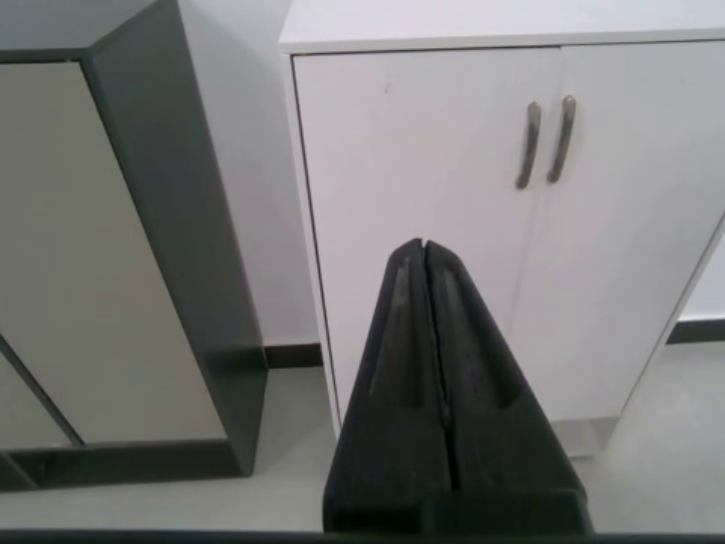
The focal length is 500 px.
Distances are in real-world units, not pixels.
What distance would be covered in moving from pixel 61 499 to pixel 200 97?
70.5 centimetres

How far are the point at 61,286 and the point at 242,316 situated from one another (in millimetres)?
325

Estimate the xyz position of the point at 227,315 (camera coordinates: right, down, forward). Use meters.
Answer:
(-0.211, 0.068, 0.783)

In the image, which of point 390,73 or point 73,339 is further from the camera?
point 73,339

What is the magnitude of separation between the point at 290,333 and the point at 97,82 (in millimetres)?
623

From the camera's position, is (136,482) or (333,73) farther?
(136,482)

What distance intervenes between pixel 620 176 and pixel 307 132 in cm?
32.2

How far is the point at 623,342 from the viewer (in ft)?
2.198

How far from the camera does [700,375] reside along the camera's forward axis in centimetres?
96.4

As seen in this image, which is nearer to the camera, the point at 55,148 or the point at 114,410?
the point at 55,148

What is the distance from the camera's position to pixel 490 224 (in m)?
0.538

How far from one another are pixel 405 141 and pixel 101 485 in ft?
2.604

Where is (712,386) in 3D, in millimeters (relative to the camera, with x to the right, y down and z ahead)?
(700, 228, 949)

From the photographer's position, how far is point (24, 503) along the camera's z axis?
0.846 metres

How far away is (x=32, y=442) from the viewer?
770 millimetres

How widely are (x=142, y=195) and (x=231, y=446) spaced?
45.2cm

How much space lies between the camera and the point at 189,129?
2.146ft

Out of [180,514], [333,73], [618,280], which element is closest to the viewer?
[333,73]

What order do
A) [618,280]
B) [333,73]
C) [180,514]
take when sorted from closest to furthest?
[333,73] → [618,280] → [180,514]

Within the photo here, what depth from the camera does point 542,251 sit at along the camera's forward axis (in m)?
0.564

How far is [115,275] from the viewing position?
57.2 centimetres

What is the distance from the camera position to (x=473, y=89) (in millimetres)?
445

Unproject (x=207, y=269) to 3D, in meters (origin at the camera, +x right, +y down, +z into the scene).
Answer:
(-0.218, -0.003, 0.706)
